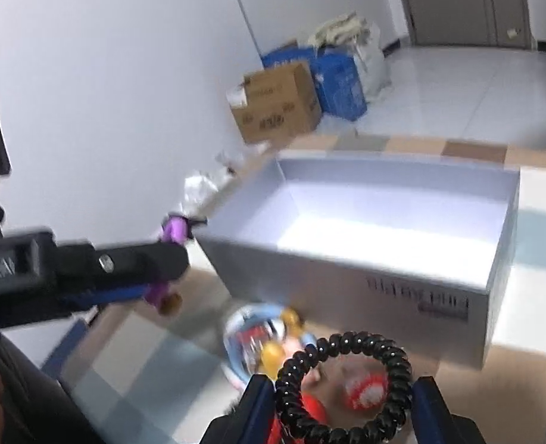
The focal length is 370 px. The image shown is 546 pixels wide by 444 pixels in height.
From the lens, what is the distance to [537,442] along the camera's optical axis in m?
0.11

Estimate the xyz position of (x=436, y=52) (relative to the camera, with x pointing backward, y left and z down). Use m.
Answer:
(-2.033, -0.976, -1.144)

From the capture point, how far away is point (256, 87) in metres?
1.17

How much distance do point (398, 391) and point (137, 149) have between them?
1.12 meters

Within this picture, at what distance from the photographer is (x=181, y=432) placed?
0.625ft

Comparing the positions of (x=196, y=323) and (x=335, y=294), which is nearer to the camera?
(x=335, y=294)

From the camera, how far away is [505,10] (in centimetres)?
169.8

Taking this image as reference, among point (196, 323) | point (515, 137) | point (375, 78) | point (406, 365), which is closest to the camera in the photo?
point (406, 365)

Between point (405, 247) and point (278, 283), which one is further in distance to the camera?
point (405, 247)

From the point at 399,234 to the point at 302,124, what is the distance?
3.299ft

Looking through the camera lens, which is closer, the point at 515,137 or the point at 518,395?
the point at 518,395

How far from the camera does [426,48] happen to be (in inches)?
85.03

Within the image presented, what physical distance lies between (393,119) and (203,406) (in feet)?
4.58

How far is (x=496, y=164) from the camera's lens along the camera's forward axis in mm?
281

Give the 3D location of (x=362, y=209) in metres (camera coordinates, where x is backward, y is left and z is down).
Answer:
(-0.265, -0.065, -0.010)

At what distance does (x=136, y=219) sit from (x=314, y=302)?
40.04 inches

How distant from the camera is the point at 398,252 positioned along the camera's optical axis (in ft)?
0.78

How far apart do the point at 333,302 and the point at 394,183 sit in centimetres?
9.6

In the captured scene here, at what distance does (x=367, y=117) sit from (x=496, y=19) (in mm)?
1355

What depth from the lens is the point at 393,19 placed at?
2.22 m

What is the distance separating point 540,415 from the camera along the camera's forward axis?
11.7 centimetres

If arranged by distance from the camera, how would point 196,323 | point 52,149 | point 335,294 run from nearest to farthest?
point 335,294 → point 196,323 → point 52,149

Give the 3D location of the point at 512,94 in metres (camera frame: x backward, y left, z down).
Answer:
(-1.299, -0.996, -0.617)
